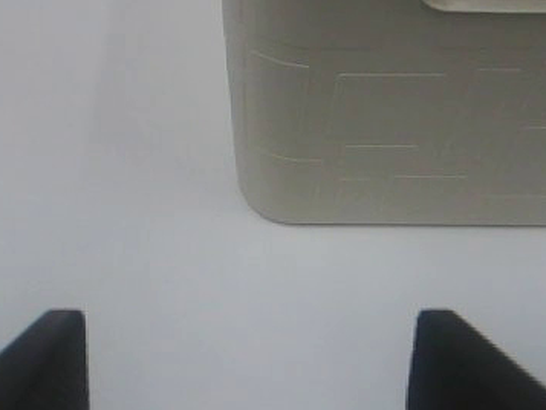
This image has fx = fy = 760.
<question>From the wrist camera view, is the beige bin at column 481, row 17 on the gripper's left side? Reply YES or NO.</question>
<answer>NO</answer>
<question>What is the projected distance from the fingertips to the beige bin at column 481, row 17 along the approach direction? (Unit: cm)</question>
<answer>Approx. 15.1 cm.</answer>
